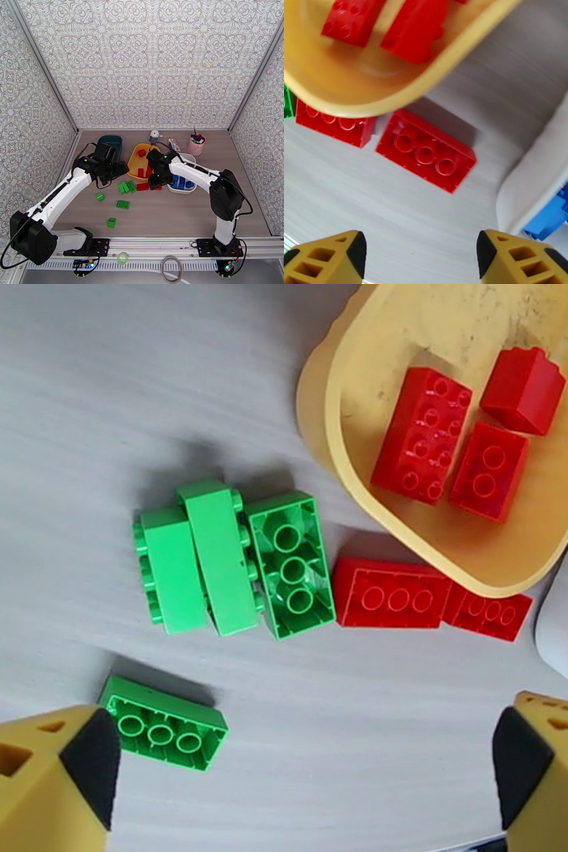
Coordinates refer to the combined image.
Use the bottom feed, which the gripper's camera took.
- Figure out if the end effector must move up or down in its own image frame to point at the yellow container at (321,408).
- up
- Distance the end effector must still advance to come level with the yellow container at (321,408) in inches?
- approximately 4.6 inches
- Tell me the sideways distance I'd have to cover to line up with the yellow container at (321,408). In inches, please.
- right: 0.4 inches
